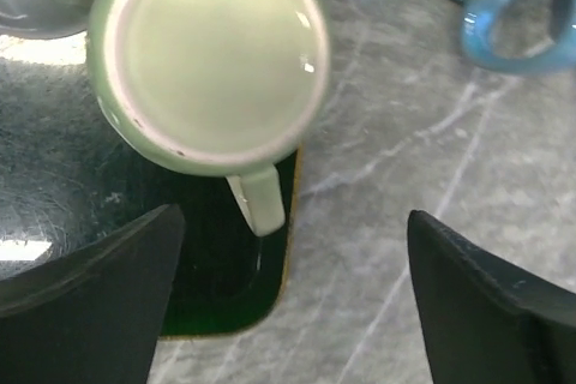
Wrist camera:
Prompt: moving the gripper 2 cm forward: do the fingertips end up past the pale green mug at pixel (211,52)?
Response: No

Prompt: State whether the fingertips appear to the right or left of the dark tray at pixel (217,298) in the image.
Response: Right

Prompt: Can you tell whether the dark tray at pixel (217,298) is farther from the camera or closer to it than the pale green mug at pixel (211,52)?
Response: Farther

